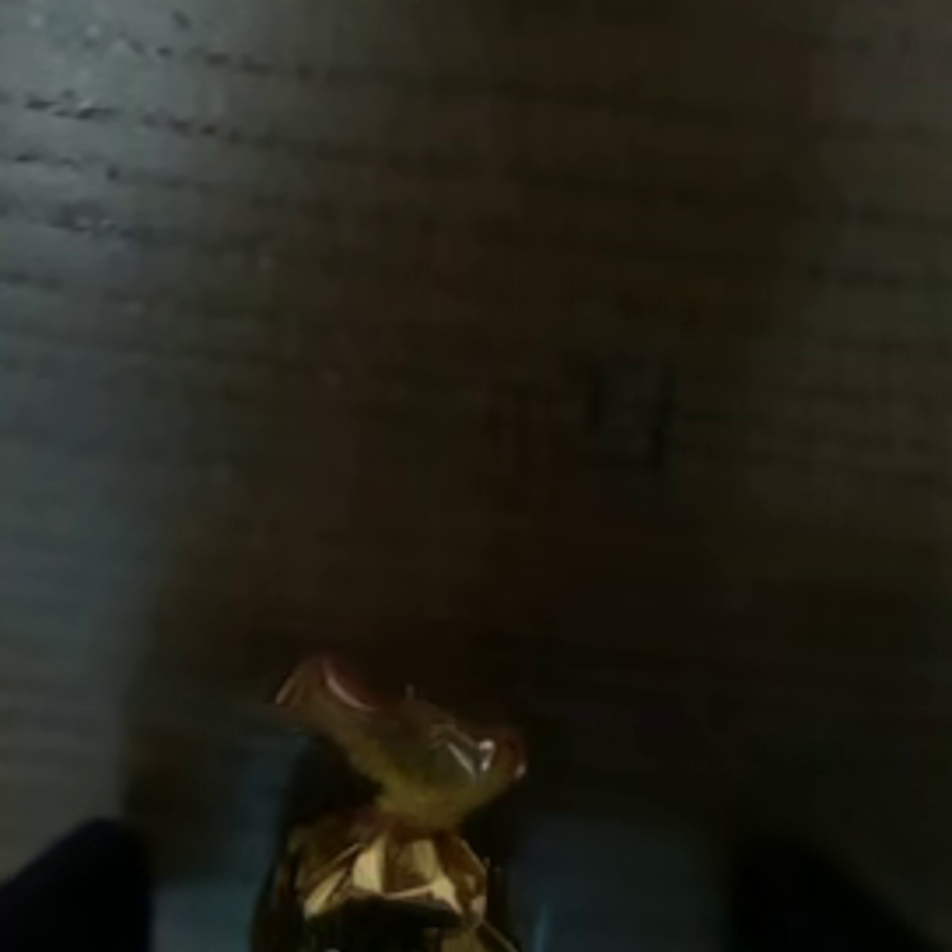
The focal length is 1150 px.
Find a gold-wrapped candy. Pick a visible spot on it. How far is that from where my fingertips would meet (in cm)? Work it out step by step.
Where the fingertips would meet: pixel (455, 825), depth: about 9.9 cm
Gold-wrapped candy: pixel (383, 880), depth: about 8.4 cm
Ahead = object depth - fingertip depth = 8.4 - 9.9 = -1.5 cm
Right of the fingertips: about -0.5 cm
Down from the fingertips: about -0.1 cm
Total distance = sqrt(ahead^2 + right^2 + down^2) = sqrt((-1.5)^2 + (-0.5)^2 + (-0.1)^2) = 1.6 cm
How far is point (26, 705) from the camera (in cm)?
9.7
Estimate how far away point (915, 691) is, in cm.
9.4
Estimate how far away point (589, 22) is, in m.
0.079
